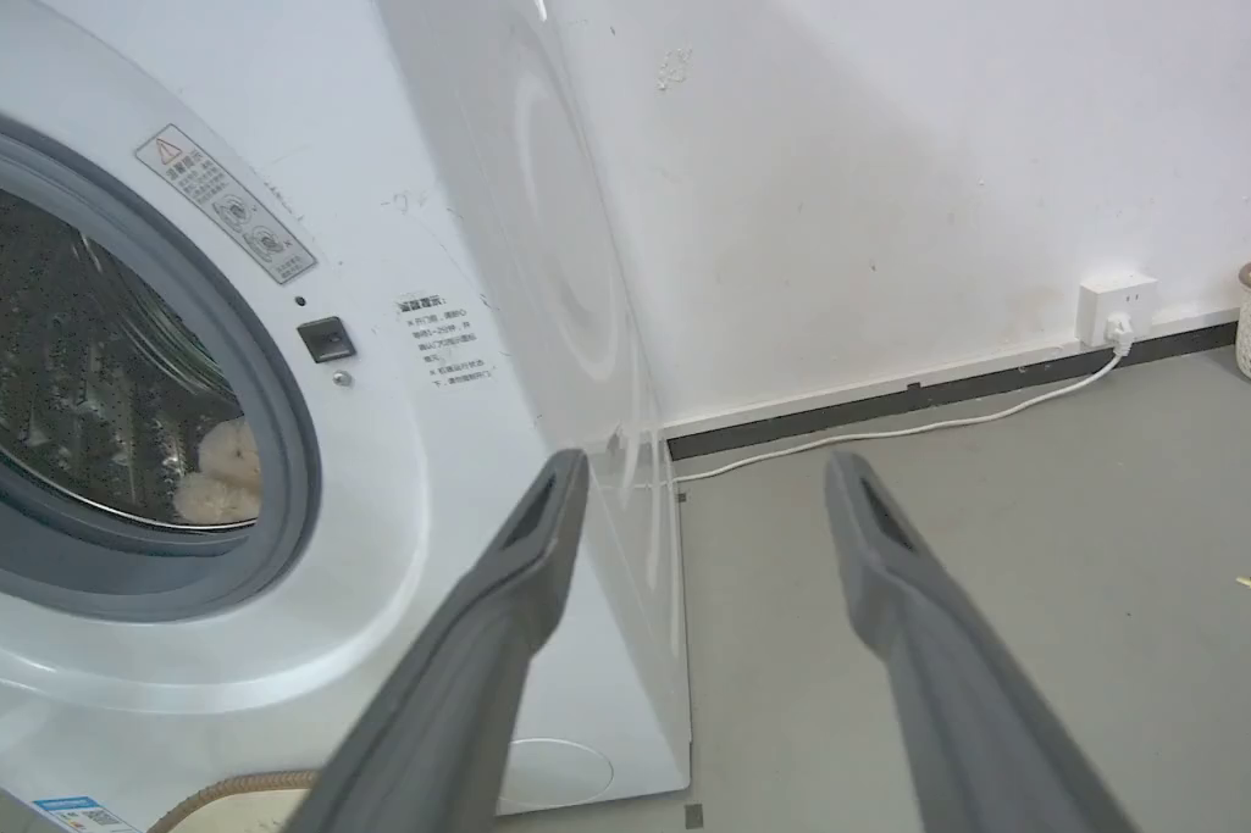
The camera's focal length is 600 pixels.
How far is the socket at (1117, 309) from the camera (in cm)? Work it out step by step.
Actual size: about 10.8 cm
Edge pixels: (1078, 309), (1155, 309)
Apparent size = 1155 - 1078 = 77 px
Depth = focal length * actual size / apparent size = 600 * 10.8 / 77 = 84.2 cm
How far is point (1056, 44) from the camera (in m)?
0.696
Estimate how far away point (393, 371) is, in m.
0.297
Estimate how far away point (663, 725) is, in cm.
47.2
